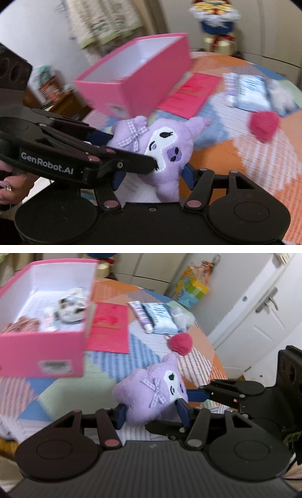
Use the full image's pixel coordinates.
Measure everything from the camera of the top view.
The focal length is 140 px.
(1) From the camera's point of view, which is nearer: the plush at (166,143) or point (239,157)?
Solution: plush at (166,143)
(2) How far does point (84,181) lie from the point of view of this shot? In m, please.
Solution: 0.073
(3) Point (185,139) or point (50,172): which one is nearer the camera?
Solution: point (50,172)
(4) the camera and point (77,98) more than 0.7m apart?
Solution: yep
